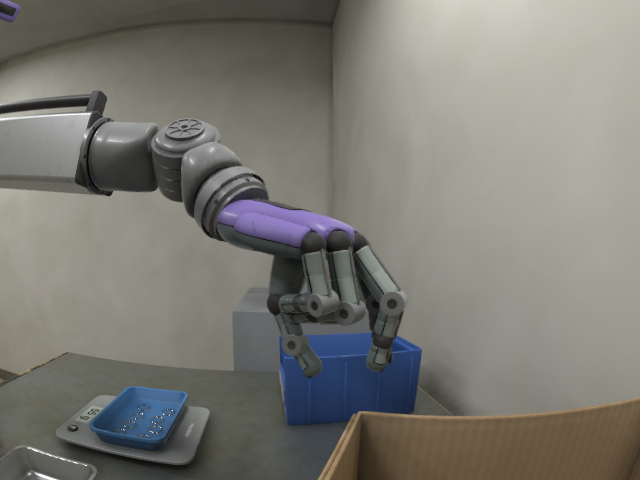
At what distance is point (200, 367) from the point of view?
67.99 inches

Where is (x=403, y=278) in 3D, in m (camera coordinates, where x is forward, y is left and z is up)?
(0.826, -0.223, -0.103)

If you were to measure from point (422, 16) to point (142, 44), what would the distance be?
2094mm

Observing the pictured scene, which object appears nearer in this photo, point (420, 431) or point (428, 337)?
point (420, 431)

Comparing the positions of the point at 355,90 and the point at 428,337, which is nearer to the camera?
the point at 428,337

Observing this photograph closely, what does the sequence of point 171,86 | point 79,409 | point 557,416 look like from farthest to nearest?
point 171,86 > point 79,409 > point 557,416

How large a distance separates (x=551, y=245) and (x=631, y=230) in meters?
0.12

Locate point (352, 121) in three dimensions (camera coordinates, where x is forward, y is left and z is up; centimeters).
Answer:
(141.8, -15.2, 55.6)

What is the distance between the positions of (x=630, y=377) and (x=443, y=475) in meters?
0.23

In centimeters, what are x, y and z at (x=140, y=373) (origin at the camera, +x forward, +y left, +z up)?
(61.1, 41.5, -30.9)

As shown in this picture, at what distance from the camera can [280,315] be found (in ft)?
0.79

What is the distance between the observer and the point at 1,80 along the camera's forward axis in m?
1.54

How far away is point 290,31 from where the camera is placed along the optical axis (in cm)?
192.6

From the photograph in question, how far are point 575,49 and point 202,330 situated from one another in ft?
6.43

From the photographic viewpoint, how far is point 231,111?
1.84 metres

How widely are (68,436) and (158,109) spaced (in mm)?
1988

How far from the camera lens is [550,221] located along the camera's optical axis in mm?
336

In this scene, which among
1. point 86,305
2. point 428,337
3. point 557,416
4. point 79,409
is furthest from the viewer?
point 86,305

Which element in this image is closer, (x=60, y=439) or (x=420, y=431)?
(x=420, y=431)

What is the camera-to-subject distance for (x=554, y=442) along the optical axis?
151mm

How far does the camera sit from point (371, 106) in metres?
1.12

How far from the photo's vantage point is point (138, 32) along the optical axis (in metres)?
1.76

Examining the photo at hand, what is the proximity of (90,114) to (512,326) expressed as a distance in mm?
591
